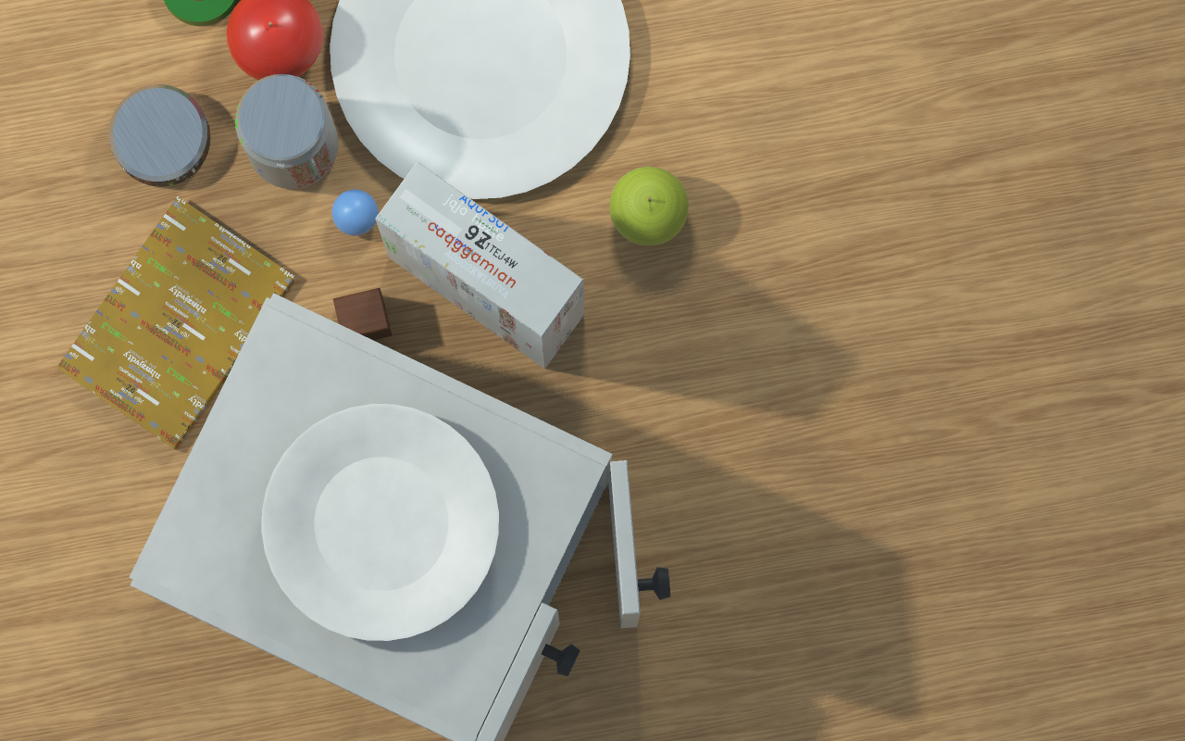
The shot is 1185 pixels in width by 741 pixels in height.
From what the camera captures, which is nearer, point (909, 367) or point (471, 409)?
point (471, 409)

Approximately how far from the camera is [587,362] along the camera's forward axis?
3337mm

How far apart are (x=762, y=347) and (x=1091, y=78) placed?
37.2 cm

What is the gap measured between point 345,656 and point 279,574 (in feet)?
0.28

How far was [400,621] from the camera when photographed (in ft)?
10.10

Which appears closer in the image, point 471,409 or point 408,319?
point 471,409

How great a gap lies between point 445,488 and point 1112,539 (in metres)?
0.61

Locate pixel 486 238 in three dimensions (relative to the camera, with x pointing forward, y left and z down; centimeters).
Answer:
(313.0, 8.6, -10.7)

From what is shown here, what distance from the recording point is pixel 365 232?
3.33 metres

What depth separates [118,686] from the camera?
3304 mm

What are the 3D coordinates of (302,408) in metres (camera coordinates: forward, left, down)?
(3.115, 0.234, 0.030)

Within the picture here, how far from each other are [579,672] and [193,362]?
424mm

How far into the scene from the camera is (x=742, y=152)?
11.019ft

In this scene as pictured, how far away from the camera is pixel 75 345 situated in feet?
10.91

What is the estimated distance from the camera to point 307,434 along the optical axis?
3091 millimetres

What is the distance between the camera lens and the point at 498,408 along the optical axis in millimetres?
3114
